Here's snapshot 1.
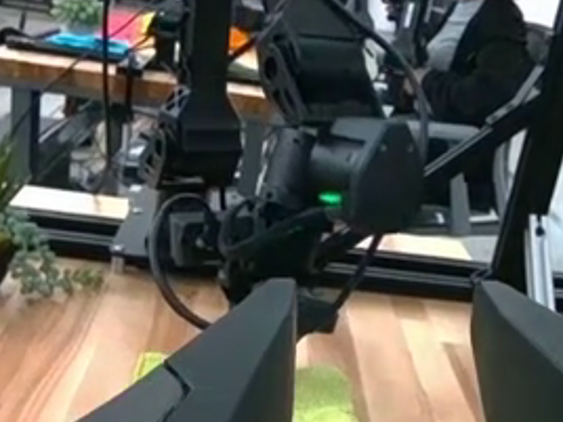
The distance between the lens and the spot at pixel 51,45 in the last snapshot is 1840 mm.
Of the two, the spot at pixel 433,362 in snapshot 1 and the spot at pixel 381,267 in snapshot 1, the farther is the spot at pixel 381,267 in snapshot 1.
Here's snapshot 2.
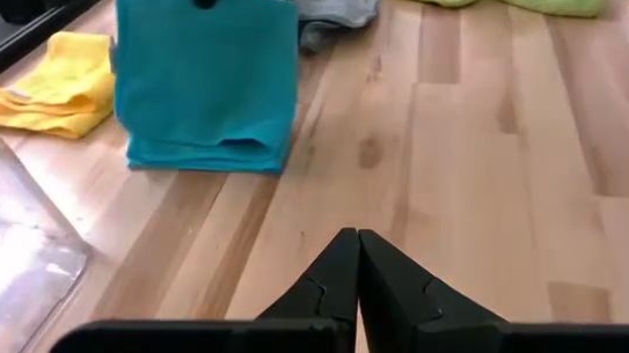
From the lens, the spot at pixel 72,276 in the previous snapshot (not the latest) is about 686 mm away.
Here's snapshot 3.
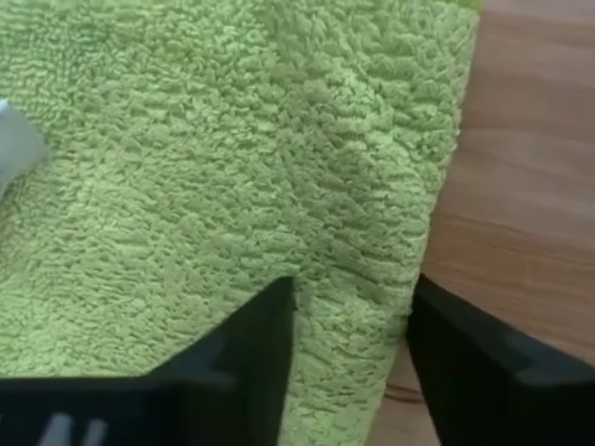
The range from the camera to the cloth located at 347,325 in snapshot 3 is 104 mm.
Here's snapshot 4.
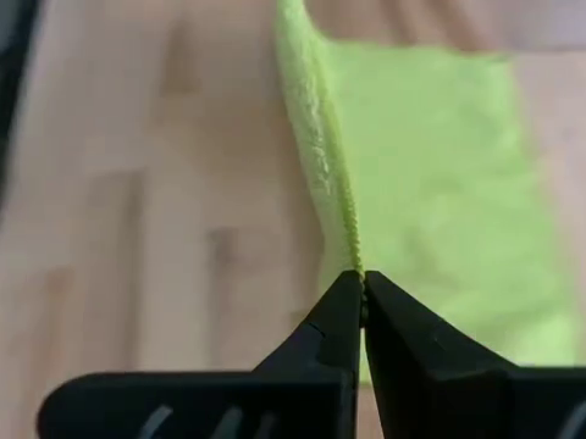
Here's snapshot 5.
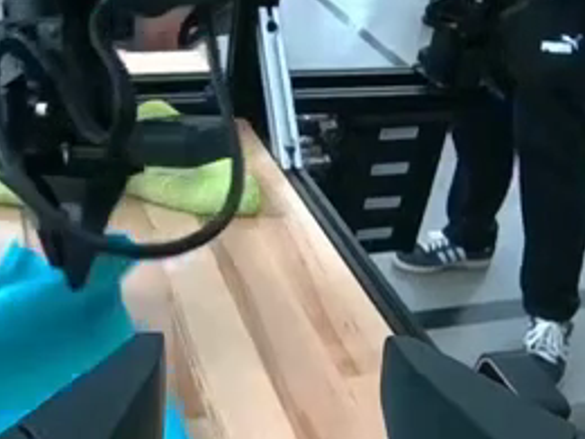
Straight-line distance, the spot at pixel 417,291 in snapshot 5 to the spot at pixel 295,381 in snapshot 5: 1626 mm.
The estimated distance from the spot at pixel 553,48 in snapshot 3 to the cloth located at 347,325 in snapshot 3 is 82 mm.
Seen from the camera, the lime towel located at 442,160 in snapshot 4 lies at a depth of 298 mm.
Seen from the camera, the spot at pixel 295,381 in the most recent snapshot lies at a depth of 450 mm.
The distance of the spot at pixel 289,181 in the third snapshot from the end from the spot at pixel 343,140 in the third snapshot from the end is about 19 mm.
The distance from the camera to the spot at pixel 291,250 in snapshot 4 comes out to 263 mm.
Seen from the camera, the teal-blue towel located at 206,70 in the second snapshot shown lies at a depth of 286 mm.
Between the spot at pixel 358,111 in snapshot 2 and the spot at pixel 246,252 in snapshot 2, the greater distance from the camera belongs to the spot at pixel 358,111 in snapshot 2.
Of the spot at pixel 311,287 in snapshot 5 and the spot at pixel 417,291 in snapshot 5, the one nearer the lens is the spot at pixel 311,287 in snapshot 5.
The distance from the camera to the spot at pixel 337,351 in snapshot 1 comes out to 624 mm.
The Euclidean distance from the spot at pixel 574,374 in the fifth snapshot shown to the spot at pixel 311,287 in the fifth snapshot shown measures 1463 mm.
